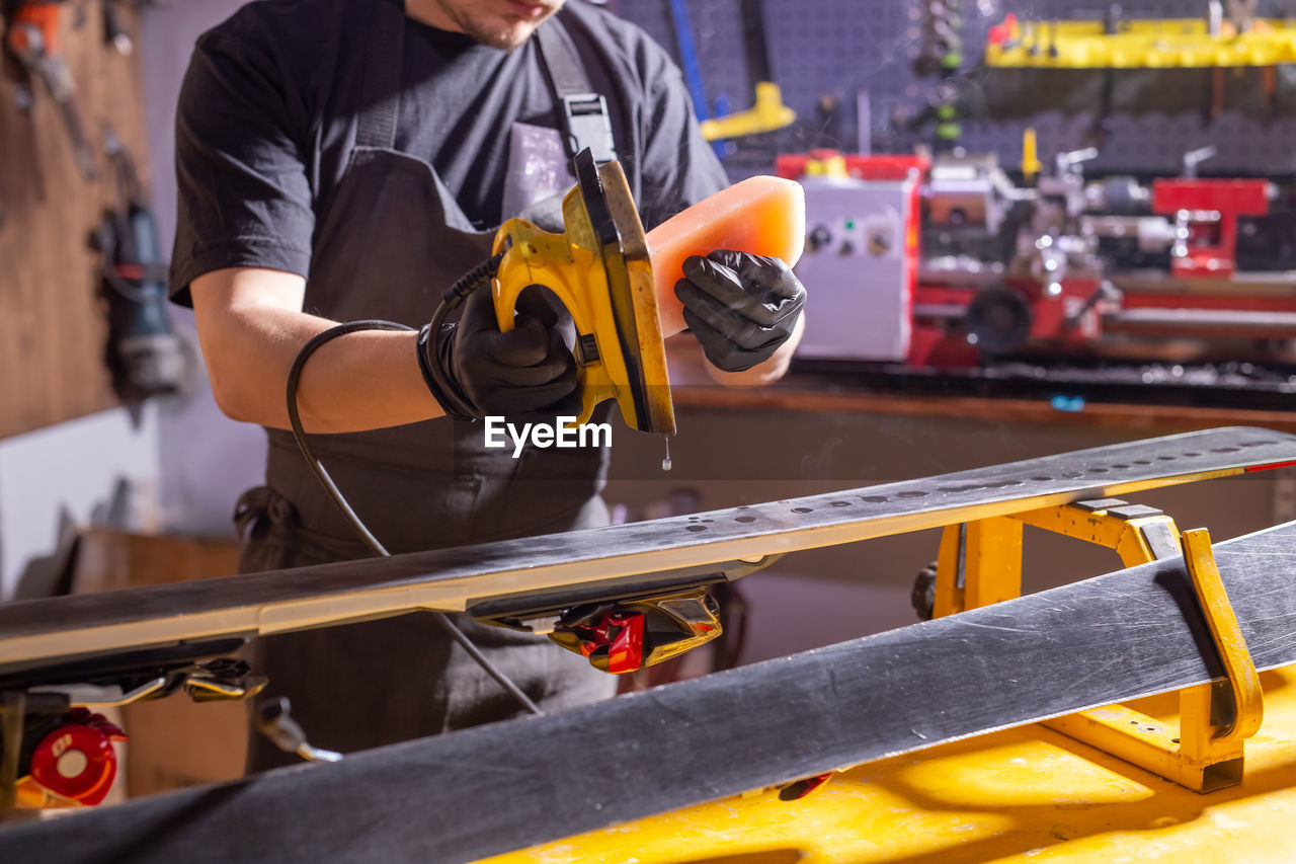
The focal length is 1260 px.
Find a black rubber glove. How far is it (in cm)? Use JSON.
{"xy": [507, 361], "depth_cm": 87.8}
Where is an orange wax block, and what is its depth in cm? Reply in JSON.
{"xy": [726, 229], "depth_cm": 89.2}
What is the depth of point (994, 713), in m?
0.94
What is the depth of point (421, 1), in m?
1.15
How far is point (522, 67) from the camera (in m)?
1.18
